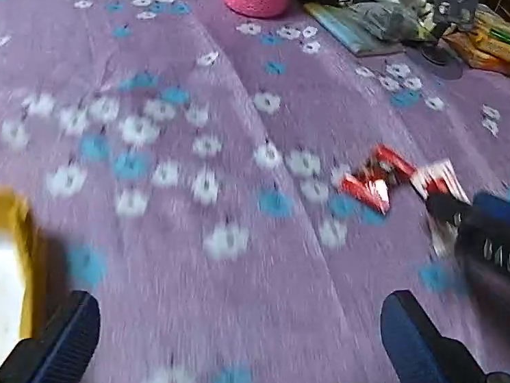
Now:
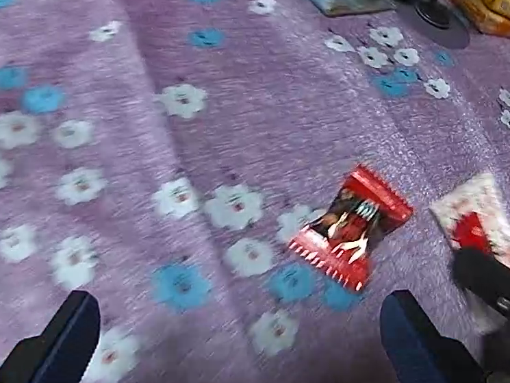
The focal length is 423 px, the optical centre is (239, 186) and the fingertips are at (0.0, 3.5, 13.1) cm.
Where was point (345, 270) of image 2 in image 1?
[374, 200]
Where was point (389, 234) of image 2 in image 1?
[401, 184]
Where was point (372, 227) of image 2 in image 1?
[389, 174]
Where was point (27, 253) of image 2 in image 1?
[172, 182]
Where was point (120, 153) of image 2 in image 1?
[231, 129]
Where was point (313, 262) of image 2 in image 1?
[354, 195]
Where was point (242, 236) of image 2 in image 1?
[310, 179]
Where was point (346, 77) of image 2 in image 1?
[370, 92]
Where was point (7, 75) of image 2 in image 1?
[146, 78]
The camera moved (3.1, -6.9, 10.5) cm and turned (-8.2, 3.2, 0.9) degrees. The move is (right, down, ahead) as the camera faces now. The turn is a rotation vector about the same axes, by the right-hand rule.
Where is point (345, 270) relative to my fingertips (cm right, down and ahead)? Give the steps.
In image 1: (374, 200)
Lens distortion: small
Without the rotation = (374, 200) rotated by (8.2, -3.2, -0.9) degrees = (349, 138)
Parallax in y = 138 - 270 = -132 px
Pixels from centre = 138 - 186 = -48 px
Depth = (focal length × move down - pixels from centre × move ahead) / parallax = (423 × (-6.9) - (-48) × 10.5) / (-132) = (-2918.7 - (-504)) / (-132) = -2414.7 / (-132) = 18.3 cm
Right of the camera ≈ 4.8 cm
Down from the camera ≈ 3.7 cm
From the fingertips = (right, down, depth) - fingertips = (4.8, 3.7, 18.3) - (0.0, 3.5, 13.1) = (4.8, 0.2, 5.2) cm
Is that point where the fingertips would close? no
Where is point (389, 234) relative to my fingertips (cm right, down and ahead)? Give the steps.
In image 1: (401, 184)
Lens distortion: small
Without the rotation = (401, 184) rotated by (8.2, -3.2, -0.9) degrees = (376, 121)
Parallax in y = 121 - 234 = -113 px
Pixels from centre = 121 - 186 = -65 px
Depth = (focal length × move down - pixels from centre × move ahead) / parallax = (423 × (-6.9) - (-65) × 10.5) / (-113) = (-2918.7 - (-682.5)) / (-113) = -2236.2 / (-113) = 19.8 cm
Right of the camera ≈ 7.4 cm
Down from the camera ≈ 2.3 cm
From the fingertips = (right, down, depth) - fingertips = (7.4, 2.3, 19.8) - (0.0, 3.5, 13.1) = (7.4, -1.2, 6.7) cm
Is that point where the fingertips would close? no
